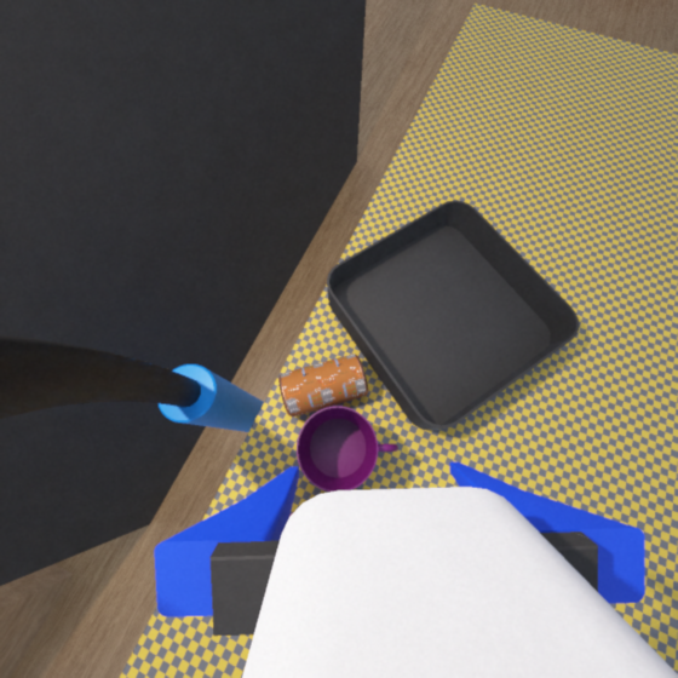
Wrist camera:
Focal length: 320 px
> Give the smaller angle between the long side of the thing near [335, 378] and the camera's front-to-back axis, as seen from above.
approximately 75°
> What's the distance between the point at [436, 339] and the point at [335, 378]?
approximately 19.5cm
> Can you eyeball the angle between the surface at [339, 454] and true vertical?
approximately 90°
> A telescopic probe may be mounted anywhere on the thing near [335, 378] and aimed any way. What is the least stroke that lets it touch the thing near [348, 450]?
approximately 1.2cm
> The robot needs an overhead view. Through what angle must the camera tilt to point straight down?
approximately 19°
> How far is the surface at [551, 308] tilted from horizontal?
approximately 90°
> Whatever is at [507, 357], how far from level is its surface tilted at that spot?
approximately 0°
